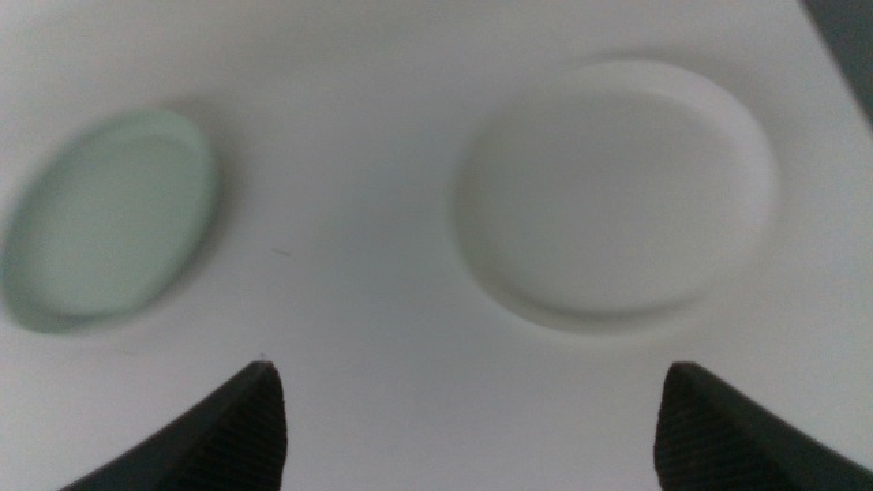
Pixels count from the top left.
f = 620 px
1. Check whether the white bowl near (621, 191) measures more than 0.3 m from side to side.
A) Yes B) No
B
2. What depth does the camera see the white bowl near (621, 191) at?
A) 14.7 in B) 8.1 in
A
